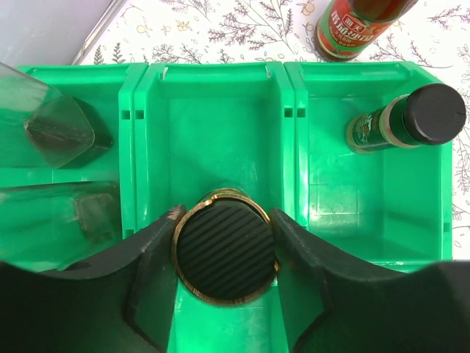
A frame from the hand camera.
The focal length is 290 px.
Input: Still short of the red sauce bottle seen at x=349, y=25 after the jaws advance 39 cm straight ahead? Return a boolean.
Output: False
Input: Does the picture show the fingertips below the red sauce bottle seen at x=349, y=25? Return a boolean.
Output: True
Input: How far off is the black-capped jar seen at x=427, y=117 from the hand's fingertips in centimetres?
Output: 14.8 cm
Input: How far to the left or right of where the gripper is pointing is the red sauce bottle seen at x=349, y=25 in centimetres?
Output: 9.6 cm to the right
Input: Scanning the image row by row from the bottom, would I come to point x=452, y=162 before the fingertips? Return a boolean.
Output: False
